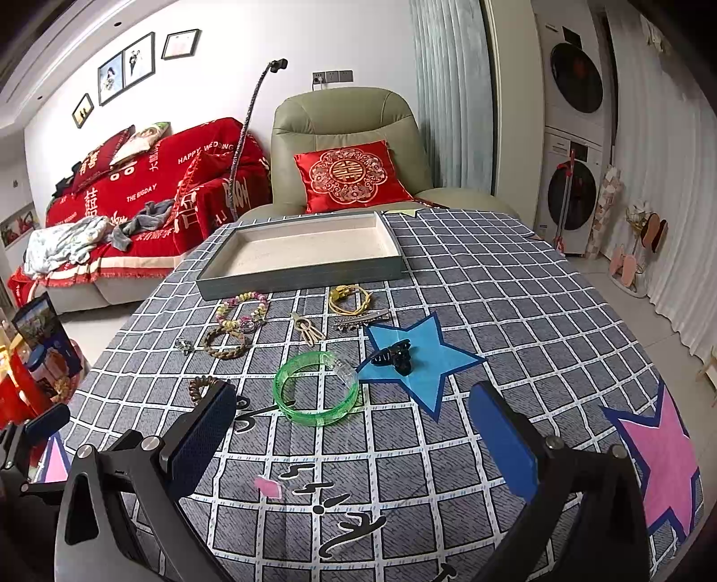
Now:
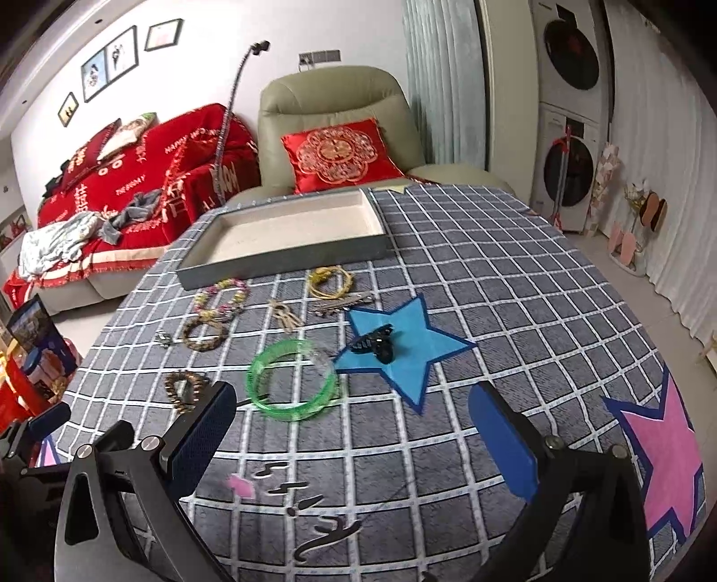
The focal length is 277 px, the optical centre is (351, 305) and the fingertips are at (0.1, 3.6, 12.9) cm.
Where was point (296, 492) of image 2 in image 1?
[322, 491]
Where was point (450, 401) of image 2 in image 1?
[463, 409]
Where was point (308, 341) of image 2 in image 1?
[330, 353]
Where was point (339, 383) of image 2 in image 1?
[361, 392]
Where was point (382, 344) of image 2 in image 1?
[401, 357]
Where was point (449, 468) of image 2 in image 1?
[464, 468]
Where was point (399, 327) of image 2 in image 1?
[415, 343]
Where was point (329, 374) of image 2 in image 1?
[352, 384]
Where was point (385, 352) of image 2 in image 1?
[404, 365]
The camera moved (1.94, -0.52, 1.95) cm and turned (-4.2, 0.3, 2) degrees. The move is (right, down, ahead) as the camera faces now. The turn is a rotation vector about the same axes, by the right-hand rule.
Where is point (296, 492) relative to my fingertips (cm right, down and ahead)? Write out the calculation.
In image 1: (322, 491)
Lens distortion: too large to triangulate
Depth ~ 14.8 cm
Right of the camera ~ -3.6 cm
Down from the camera ~ 12.2 cm
From the fingertips = (right, down, depth) - fingertips = (-3.6, 12.2, 14.8) - (0.1, 3.6, 12.9) = (-3.7, 8.6, 1.9) cm
Between the fingers? no
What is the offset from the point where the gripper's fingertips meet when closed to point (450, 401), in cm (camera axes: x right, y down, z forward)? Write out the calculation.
In image 1: (463, 409)
Lens distortion: too large to triangulate
Depth ~ 19.3 cm
Right of the camera ~ 7.6 cm
Down from the camera ~ 7.3 cm
From the fingertips = (right, down, depth) - fingertips = (7.6, 7.3, 19.3) - (0.1, 3.6, 12.9) = (7.5, 3.7, 6.4) cm
Between the fingers? no
